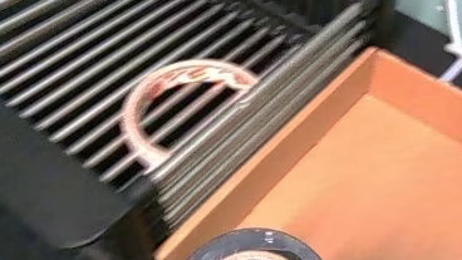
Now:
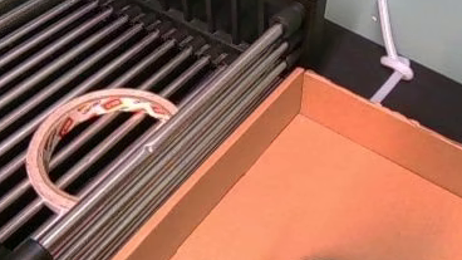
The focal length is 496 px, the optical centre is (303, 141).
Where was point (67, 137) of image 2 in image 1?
[156, 101]
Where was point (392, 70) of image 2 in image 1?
[456, 57]
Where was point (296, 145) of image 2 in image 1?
[364, 121]
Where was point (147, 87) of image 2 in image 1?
[228, 59]
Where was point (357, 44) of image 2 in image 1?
[420, 32]
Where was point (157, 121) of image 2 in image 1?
[237, 91]
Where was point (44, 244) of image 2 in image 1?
[152, 180]
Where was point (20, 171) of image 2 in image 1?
[115, 128]
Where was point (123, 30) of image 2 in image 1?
[204, 10]
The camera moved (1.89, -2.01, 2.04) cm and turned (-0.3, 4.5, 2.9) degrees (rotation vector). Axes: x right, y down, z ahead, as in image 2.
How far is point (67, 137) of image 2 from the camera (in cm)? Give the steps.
Same point in image 1: (156, 101)
Lens distortion: small
Corrected for the turn = (156, 101) rotated by (0.3, -4.5, -2.9) degrees = (110, 106)
Disparity in x = 110 - 67 = 43 px
Pixels from centre = 110 - 303 = -193 px
Depth = (focal length * move right - pixels from centre * move ahead) / disparity = (496 * 1.89 - (-193) * 2.04) / 43 = (937.44 - (-393.72)) / 43 = 1331.16 / 43 = 31.0 cm
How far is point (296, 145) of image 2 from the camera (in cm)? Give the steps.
Same point in image 1: (364, 121)
Lens distortion: small
Corrected for the turn = (364, 121) rotated by (0.3, -4.5, -2.9) degrees = (324, 116)
Disparity in y = 116 - 145 = -29 px
Pixels from centre = 116 - 141 = -25 px
Depth = (focal length * move down - pixels from centre * move ahead) / disparity = (496 * (-2.01) - (-25) * 2.04) / (-29) = (-996.96 - (-51)) / (-29) = -945.96 / (-29) = 32.6 cm
